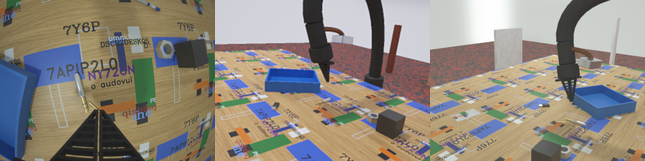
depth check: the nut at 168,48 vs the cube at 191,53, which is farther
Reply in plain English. Of the nut at 168,48 and the cube at 191,53, the one farther from the camera is the nut.
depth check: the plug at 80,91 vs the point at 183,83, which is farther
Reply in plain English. Of the plug at 80,91 and the point at 183,83, the one farther from the camera is the point at 183,83.
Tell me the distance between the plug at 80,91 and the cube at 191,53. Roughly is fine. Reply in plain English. The distance of the plug at 80,91 from the cube at 191,53 is about 8 in.
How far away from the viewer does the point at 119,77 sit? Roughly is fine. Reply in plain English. The picture puts the point at 119,77 at a depth of 8 in.
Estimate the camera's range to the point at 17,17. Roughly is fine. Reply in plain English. The scene depth at the point at 17,17 is 6 in.
